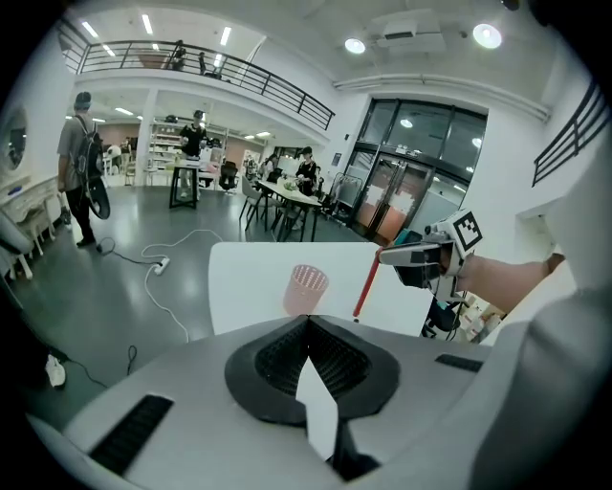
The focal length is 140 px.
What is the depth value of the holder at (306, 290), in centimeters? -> approximately 29.5 centimeters
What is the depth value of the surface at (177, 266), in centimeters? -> approximately 111.5 centimeters
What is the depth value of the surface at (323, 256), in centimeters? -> approximately 65.1 centimeters
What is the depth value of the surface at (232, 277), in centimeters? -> approximately 36.4 centimeters
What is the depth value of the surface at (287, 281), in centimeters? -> approximately 43.0 centimeters
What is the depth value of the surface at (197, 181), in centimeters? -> approximately 219.4 centimeters
